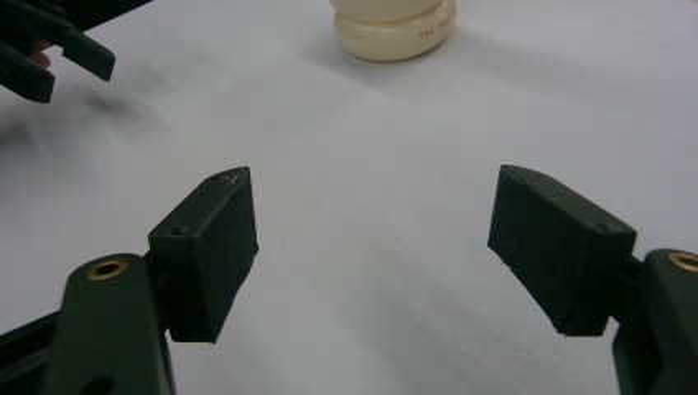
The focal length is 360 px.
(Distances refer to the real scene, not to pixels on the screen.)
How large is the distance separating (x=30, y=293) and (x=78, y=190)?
8.4 centimetres

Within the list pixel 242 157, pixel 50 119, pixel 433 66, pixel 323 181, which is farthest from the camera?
pixel 50 119

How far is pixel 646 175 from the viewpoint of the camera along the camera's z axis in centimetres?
17.8

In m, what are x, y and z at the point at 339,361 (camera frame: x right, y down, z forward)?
(-0.003, 0.068, 0.148)

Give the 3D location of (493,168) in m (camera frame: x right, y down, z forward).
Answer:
(0.081, -0.017, 0.200)

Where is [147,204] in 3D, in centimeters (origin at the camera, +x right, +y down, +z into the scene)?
(-13.2, 0.4, 23.5)

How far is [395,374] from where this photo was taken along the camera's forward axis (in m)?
0.141

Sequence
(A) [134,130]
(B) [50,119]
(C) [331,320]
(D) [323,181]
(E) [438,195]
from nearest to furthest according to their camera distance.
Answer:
(C) [331,320] → (E) [438,195] → (D) [323,181] → (A) [134,130] → (B) [50,119]

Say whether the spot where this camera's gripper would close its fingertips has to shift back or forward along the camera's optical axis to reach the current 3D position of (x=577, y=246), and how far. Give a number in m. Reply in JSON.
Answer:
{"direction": "back", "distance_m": 0.037}

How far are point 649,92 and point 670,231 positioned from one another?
0.347 feet

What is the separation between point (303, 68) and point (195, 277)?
0.271 metres

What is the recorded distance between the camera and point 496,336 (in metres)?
0.142

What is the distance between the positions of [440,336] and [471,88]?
17.7cm

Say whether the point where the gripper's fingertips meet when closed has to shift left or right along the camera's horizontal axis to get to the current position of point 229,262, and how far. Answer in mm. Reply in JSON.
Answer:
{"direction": "left", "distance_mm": 37}

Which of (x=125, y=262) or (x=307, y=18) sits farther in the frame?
(x=307, y=18)

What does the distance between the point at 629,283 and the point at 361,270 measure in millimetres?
116

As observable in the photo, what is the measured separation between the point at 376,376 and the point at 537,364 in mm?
61

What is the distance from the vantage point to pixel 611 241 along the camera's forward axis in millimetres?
72

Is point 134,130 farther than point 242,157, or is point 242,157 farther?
point 134,130

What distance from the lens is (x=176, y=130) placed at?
0.286 m

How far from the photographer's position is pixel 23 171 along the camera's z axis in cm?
29.1

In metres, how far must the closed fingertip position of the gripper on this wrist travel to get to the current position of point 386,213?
0.083

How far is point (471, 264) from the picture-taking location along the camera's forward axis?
165 millimetres

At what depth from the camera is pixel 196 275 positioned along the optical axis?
7.2 centimetres

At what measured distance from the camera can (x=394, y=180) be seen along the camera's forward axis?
0.208 metres

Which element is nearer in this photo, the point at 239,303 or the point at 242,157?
the point at 239,303

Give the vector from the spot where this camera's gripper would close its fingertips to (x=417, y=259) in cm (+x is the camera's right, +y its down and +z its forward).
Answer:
(2.5, 2.1, 6.0)
